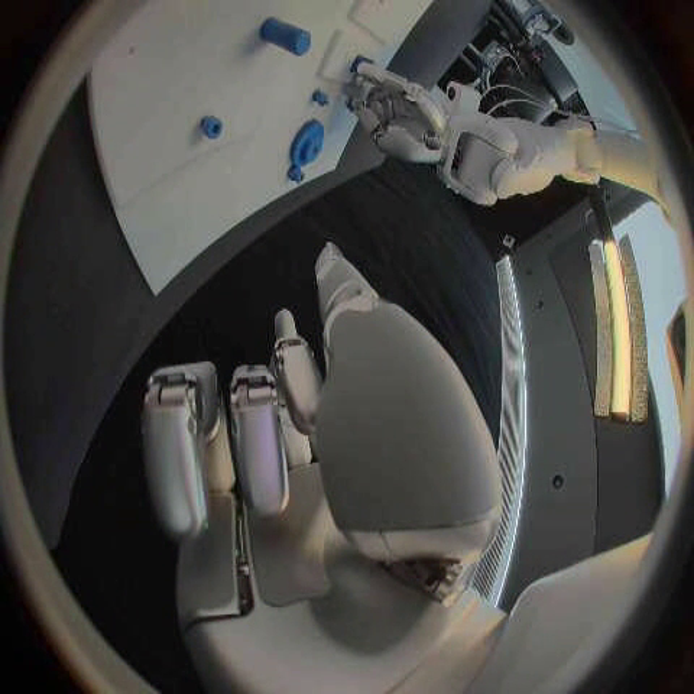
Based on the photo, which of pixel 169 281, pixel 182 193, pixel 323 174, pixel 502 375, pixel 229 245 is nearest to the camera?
pixel 182 193

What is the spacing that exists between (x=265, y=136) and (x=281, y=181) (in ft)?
0.303

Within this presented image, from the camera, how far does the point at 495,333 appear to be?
152.8cm

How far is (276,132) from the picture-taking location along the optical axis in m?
0.168

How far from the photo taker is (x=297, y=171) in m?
0.245

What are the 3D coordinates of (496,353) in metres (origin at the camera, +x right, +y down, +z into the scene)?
(1.425, 0.061, 1.453)

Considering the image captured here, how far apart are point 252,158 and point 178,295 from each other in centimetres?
17.5

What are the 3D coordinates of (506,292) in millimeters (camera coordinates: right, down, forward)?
(2018, -512, 1837)

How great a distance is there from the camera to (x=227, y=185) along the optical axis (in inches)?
6.61

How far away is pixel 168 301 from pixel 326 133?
0.311 meters

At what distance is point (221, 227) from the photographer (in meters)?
0.208

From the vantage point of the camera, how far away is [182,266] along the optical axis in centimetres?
18.2

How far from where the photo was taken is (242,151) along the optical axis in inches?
5.89

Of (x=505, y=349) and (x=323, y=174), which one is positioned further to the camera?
(x=505, y=349)

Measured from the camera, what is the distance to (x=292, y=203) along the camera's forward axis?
34.5cm

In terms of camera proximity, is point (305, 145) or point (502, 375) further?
point (502, 375)

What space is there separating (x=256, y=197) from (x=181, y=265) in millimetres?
126

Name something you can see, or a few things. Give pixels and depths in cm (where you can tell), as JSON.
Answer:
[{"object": "blue cylinder", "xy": [285, 35]}, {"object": "blue knob", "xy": [305, 142], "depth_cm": 20.7}]
